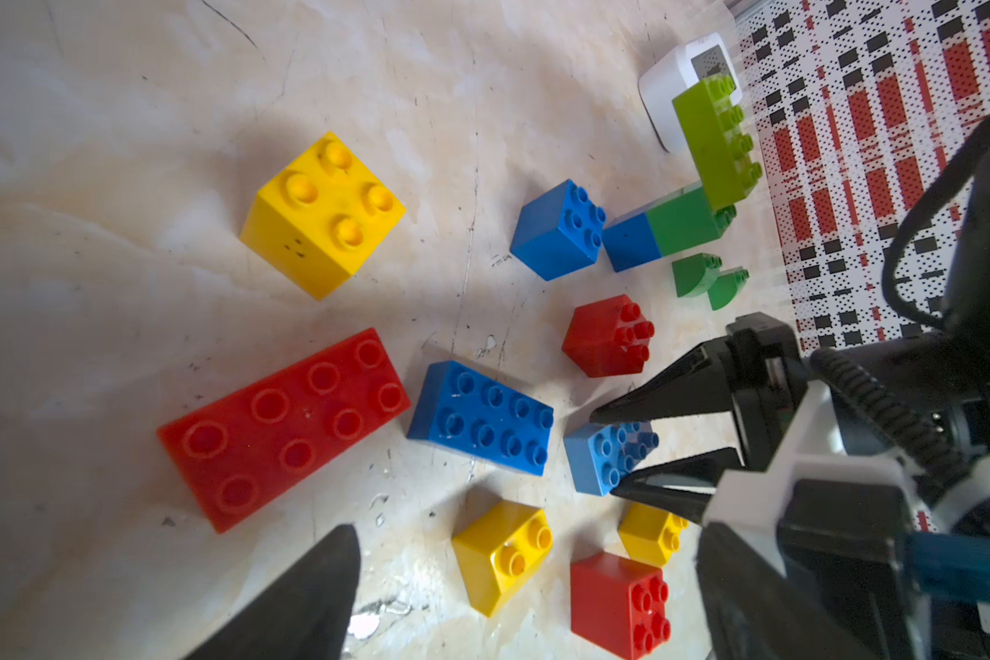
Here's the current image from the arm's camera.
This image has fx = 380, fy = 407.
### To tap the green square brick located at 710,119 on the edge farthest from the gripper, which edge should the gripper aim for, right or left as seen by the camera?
right

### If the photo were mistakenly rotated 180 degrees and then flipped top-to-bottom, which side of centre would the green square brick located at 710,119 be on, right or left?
left

